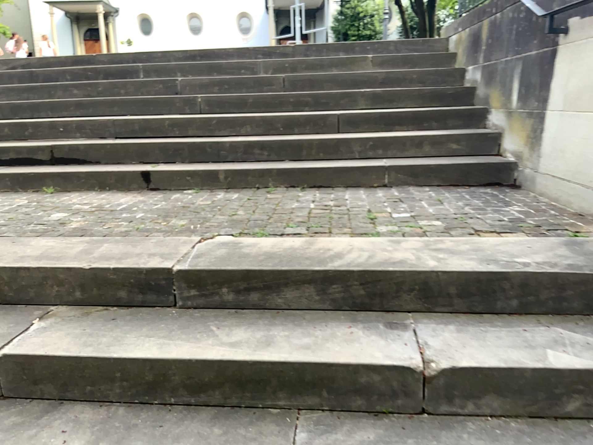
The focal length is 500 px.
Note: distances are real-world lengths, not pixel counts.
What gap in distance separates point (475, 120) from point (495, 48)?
56 centimetres

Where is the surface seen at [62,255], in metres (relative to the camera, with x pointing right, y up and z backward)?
(-0.85, -0.12, -1.85)

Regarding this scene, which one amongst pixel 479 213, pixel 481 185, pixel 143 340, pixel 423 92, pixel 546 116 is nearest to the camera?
pixel 143 340

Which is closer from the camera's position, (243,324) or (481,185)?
(243,324)

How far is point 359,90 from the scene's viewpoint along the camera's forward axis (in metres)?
3.98

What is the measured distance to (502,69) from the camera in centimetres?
333

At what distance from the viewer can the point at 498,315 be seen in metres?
1.54

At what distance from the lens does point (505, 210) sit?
226 centimetres

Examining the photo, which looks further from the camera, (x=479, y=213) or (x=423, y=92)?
(x=423, y=92)

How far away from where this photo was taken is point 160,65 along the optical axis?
469 centimetres

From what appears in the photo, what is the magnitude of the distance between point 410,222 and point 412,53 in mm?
2628

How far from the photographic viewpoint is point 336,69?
4223mm

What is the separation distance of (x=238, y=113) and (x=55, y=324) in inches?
102

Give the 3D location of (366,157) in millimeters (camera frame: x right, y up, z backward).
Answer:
(477, 416, -3188)

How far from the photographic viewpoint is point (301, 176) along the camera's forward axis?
10.3ft

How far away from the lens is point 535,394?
125cm

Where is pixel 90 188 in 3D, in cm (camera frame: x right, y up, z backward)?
(-125, 22, -311)

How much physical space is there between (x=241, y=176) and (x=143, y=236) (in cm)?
123

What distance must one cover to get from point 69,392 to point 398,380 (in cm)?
92

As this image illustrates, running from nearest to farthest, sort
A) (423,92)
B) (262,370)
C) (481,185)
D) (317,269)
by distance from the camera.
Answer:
(262,370), (317,269), (481,185), (423,92)

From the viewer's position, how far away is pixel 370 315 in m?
1.58

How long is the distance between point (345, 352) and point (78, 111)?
3586 millimetres

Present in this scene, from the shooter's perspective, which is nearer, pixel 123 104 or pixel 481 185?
pixel 481 185
